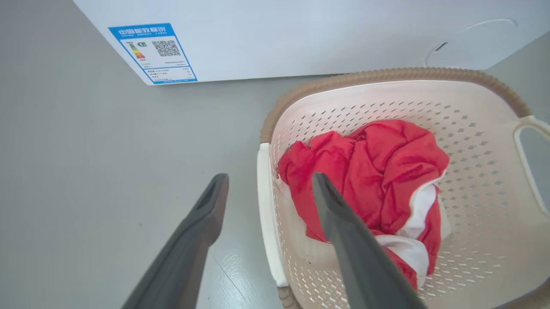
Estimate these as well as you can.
camera-to-surface at x=106, y=211 distance:
32 cm
the surface at x=283, y=254 / the surface at x=499, y=72 distance:
59 cm
the surface at x=106, y=211–the surface at x=108, y=272 distance:
9 cm
more distant: the surface at x=499, y=72 or the surface at x=402, y=39:
the surface at x=499, y=72
sensor-to-surface at x=283, y=254 distance:
18 cm
estimated depth of the surface at x=108, y=272:
31 cm
